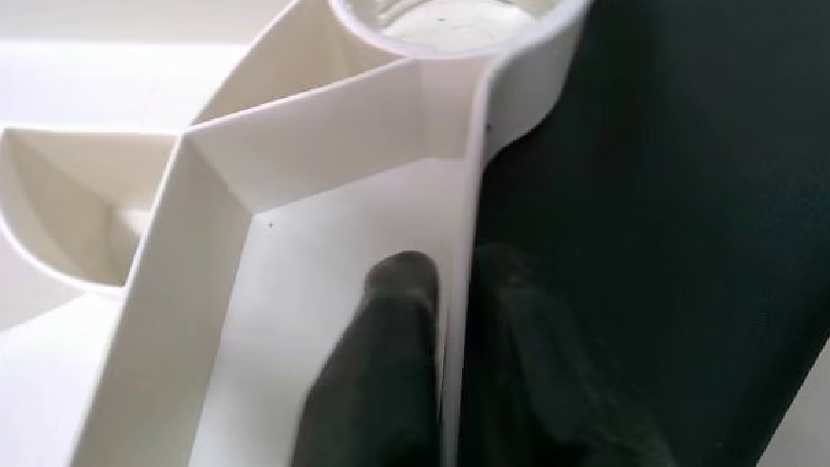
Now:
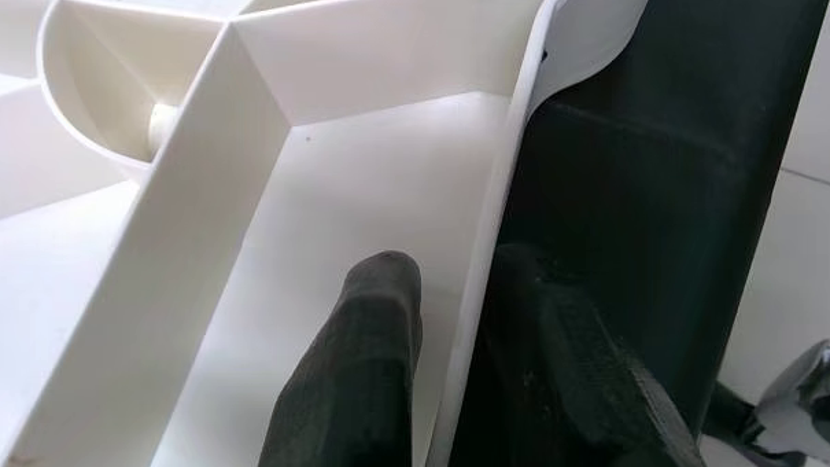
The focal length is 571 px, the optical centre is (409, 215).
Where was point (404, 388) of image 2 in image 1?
on the gripper
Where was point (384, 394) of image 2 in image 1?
on the gripper
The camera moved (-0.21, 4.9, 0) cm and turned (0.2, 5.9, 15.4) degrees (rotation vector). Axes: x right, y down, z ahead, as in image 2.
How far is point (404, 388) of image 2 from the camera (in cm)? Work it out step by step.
Match in image 1: it moves with the camera, so can't triangulate
Estimated depth ~ 6.5 cm
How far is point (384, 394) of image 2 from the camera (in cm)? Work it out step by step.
Match in image 1: it moves with the camera, so can't triangulate
Estimated depth ~ 6.2 cm
